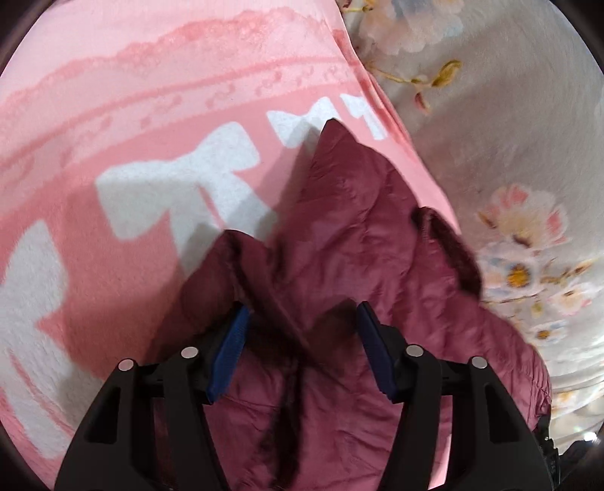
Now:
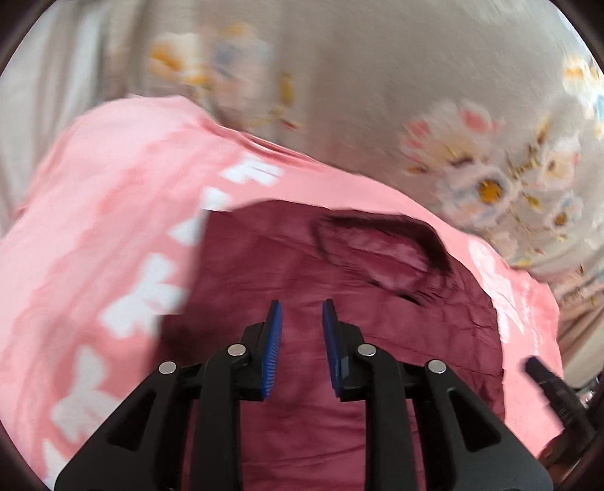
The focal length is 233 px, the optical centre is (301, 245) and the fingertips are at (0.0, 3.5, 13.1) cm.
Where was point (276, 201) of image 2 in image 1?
[388, 162]
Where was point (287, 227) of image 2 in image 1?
[393, 198]
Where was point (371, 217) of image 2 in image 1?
[455, 238]
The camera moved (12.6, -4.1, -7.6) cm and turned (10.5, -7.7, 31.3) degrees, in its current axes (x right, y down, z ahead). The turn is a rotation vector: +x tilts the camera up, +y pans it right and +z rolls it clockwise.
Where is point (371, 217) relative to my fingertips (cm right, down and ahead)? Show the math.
Same point in image 1: (455, 238)
Lens distortion: too large to triangulate
Depth ≈ 33.4 cm
Right of the camera ≈ 10.3 cm
Down from the camera ≈ -4.1 cm
From the fingertips = (right, down, depth) - fingertips = (10.3, -4.1, 33.4) - (0.0, 3.5, 13.1) = (10.3, -7.6, 20.3) cm
If I closed now, would that point be between the fingertips? no
